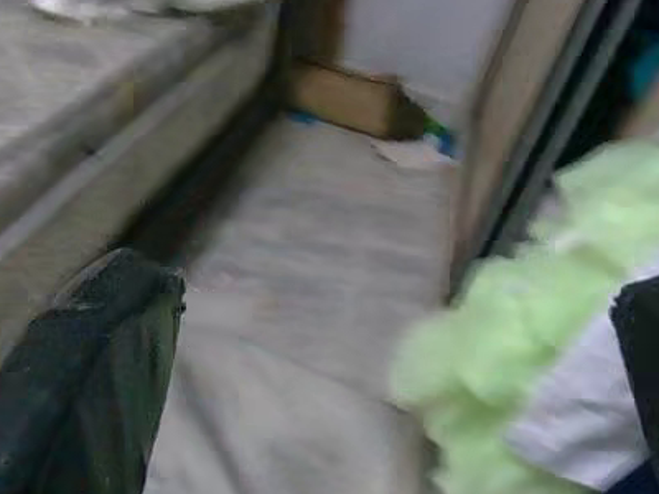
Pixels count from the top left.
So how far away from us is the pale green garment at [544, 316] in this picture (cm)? 61.2
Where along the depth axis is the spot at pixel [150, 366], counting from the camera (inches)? 3.5
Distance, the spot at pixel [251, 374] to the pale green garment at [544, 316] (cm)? 56.3
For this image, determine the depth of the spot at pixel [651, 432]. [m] 0.093
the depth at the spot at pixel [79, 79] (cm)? 81.1
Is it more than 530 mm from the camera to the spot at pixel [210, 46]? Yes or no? Yes.
